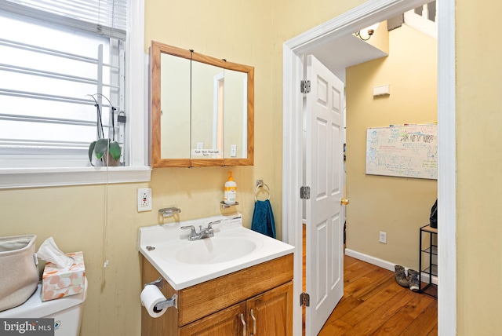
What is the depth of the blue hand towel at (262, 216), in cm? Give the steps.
Endpoints: (267, 199), (269, 236)
Physical span ≈ 25.9 cm
Span in the image = √((269 − 267)² + (236 − 199)²) = 37 px
Focal length ≈ 250 px
Depth = focal length × physical span ÷ span in the image = 250 × 25.9 ÷ 37 = 175.0 cm
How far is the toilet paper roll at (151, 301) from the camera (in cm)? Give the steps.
Endpoints: (153, 284), (153, 317)
Physical span ≈ 12.5 cm
Span in the image = 317 − 284 = 33 px
Depth = focal length × physical span ÷ span in the image = 250 × 12.5 ÷ 33 = 94.7 cm
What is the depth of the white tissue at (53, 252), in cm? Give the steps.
Endpoints: (44, 240), (69, 266)
Physical span ≈ 14.3 cm
Span in the image = √((69 − 44)² + (266 − 240)²) = 36 px
Depth = focal length × physical span ÷ span in the image = 250 × 14.3 ÷ 36 = 99.3 cm
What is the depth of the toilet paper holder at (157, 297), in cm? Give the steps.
Endpoints: (148, 283), (163, 313)
Physical span ≈ 12.8 cm
Span in the image = √((163 − 148)² + (313 − 283)²) = 34 px
Depth = focal length × physical span ÷ span in the image = 250 × 12.8 ÷ 34 = 94.1 cm
